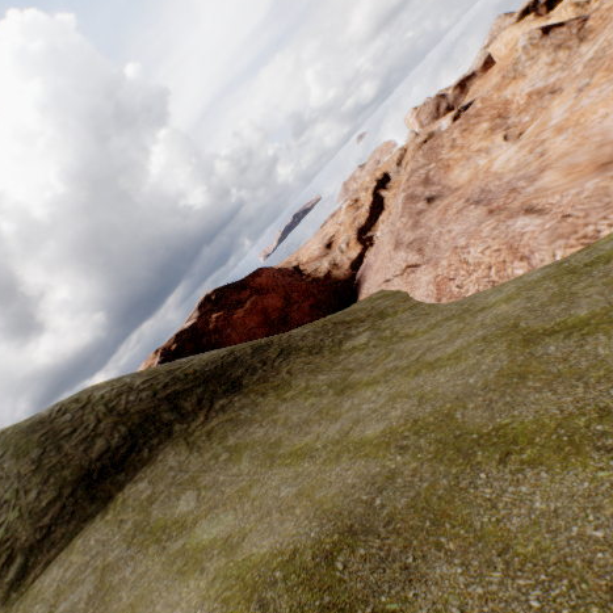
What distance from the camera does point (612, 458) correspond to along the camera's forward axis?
4835mm

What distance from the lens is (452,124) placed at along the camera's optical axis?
3970cm

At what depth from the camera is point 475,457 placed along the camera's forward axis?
6.09 m

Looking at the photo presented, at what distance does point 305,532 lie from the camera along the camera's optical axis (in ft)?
20.5

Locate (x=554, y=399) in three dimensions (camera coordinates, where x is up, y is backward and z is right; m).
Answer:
(-1.33, -6.34, 3.54)

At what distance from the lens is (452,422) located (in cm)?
719

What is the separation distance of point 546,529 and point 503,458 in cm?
134

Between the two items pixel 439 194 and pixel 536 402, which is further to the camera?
pixel 439 194

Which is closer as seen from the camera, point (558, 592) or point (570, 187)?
point (558, 592)

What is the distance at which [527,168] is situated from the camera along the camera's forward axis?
61.5 feet

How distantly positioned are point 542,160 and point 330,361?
12.2 meters

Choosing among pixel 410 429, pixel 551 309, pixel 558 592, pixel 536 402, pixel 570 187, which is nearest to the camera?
pixel 558 592

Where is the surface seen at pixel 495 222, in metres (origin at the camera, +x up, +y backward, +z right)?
(2.98, -15.25, 6.61)

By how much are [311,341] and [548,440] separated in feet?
45.7

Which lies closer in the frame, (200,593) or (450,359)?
(200,593)

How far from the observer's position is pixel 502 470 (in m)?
5.62

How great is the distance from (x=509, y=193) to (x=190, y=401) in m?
15.4

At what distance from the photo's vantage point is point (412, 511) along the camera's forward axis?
571 cm

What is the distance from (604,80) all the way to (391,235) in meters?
15.7

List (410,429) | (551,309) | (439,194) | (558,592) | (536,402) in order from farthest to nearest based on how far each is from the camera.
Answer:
(439,194), (551,309), (410,429), (536,402), (558,592)

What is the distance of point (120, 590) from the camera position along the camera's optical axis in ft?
31.4

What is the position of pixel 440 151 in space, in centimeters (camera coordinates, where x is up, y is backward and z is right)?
(1288, -3537, 1096)

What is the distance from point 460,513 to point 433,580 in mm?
948
